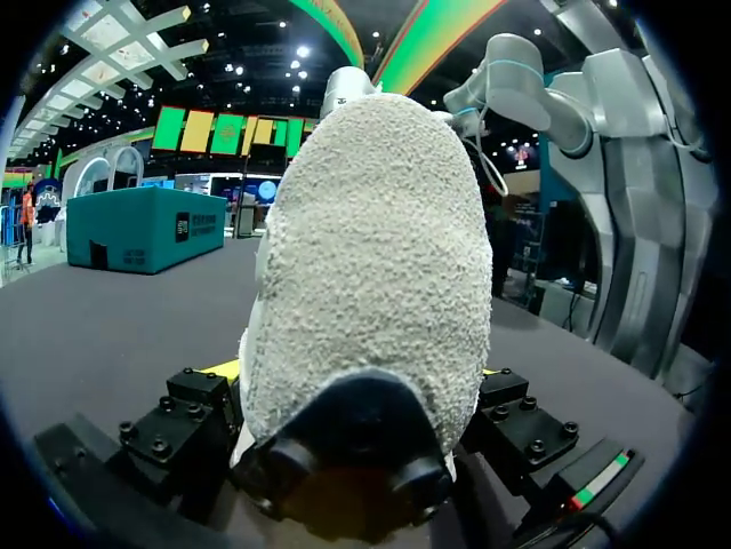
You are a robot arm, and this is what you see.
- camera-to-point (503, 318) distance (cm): 29.6
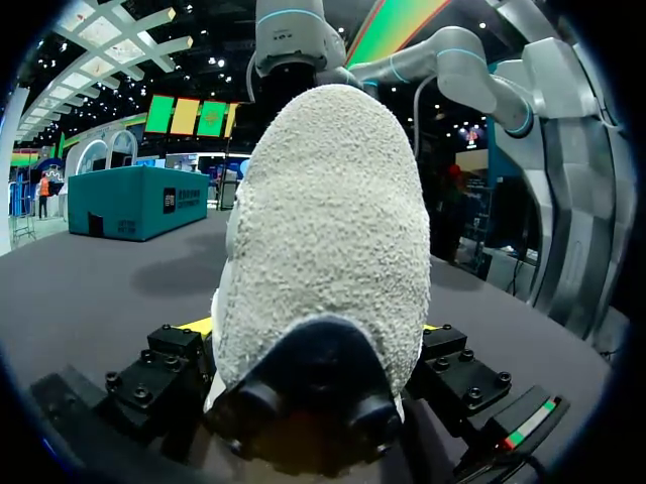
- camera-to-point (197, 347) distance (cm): 6.4
